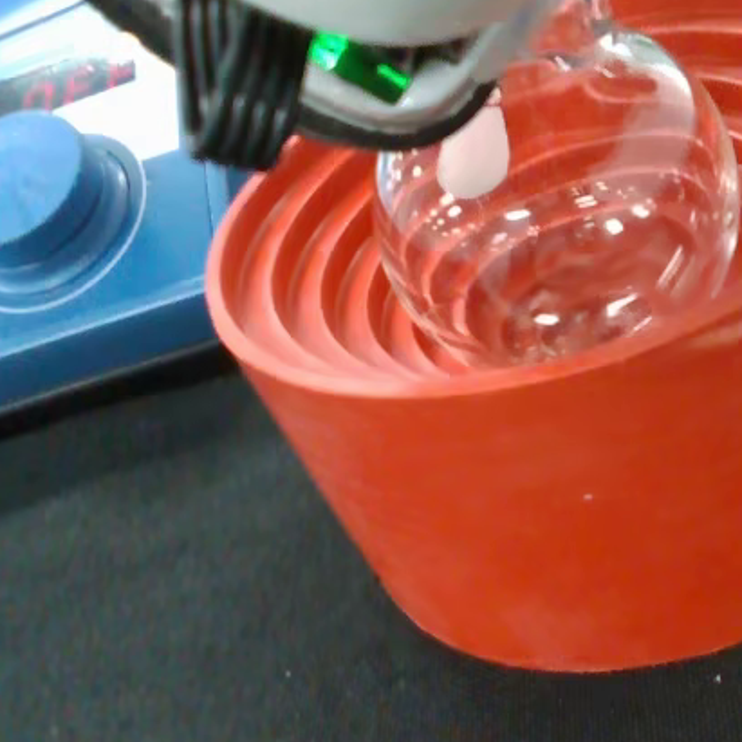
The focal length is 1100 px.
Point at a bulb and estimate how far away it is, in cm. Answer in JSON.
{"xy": [573, 219], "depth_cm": 14.1}
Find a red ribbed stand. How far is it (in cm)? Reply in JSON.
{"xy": [638, 502], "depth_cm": 12.1}
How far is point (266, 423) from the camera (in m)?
0.203
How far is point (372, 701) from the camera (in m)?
0.149
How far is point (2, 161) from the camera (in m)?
0.208
